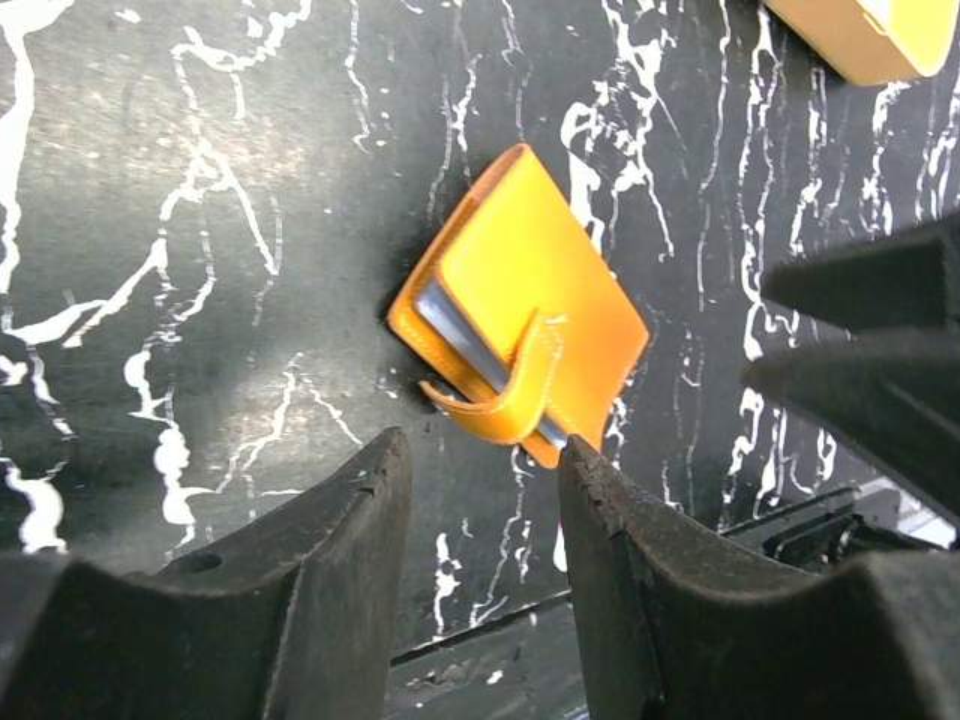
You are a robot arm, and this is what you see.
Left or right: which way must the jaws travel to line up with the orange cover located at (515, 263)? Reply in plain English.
Going by the photo, right.
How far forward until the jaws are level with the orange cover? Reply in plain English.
The orange cover: 3.4in.
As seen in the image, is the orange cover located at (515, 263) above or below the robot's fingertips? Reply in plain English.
In the image, the orange cover located at (515, 263) is above the robot's fingertips.
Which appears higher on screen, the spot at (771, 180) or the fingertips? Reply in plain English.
The spot at (771, 180) is higher in the 2D image.
